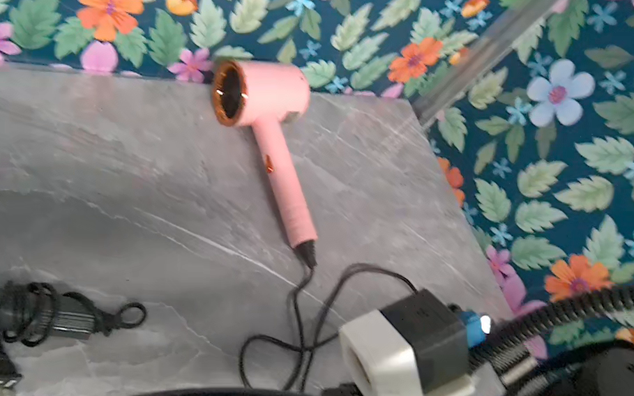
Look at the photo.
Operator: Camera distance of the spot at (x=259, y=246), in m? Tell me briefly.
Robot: The camera sees the spot at (x=259, y=246) at a depth of 0.551 metres.
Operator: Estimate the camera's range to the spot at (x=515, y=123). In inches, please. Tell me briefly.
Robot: The estimated depth of the spot at (x=515, y=123) from the camera is 32.7 inches.
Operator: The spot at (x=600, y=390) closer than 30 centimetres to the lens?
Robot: yes
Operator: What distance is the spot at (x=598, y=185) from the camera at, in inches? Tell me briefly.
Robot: The z-distance from the camera to the spot at (x=598, y=185) is 29.4 inches.
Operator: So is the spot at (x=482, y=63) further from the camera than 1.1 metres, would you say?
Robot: no
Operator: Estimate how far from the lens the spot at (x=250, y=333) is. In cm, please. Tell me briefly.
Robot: The camera sees the spot at (x=250, y=333) at a depth of 48.6 centimetres.
